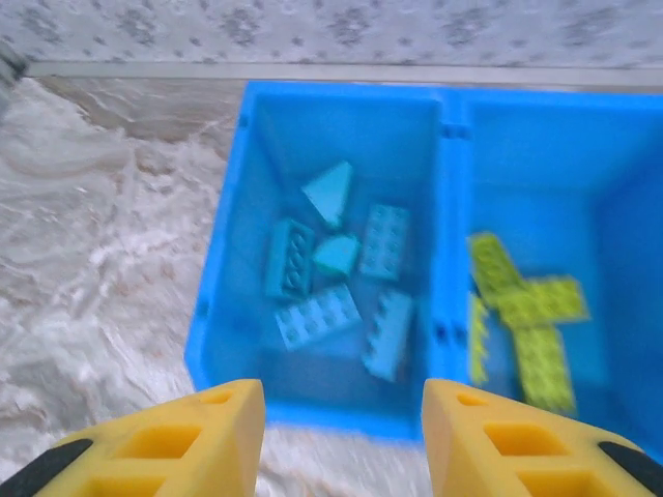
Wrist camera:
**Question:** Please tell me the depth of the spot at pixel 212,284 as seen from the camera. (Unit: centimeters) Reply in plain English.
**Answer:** The spot at pixel 212,284 sits 24.7 centimeters from the camera.

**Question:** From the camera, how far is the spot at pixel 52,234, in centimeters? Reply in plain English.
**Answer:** The estimated depth of the spot at pixel 52,234 from the camera is 39.8 centimeters.

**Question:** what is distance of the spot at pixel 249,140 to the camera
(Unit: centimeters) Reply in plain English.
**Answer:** The spot at pixel 249,140 lies at roughly 28.8 centimeters from the camera.

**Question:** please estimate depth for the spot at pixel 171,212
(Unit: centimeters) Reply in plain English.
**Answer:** The z-distance from the camera to the spot at pixel 171,212 is 39.5 centimeters.

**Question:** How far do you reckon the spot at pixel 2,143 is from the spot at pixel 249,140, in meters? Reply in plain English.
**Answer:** Taking depth into account, the spot at pixel 2,143 and the spot at pixel 249,140 are 0.344 meters apart.

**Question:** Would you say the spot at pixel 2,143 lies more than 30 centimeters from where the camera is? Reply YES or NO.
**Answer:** YES.

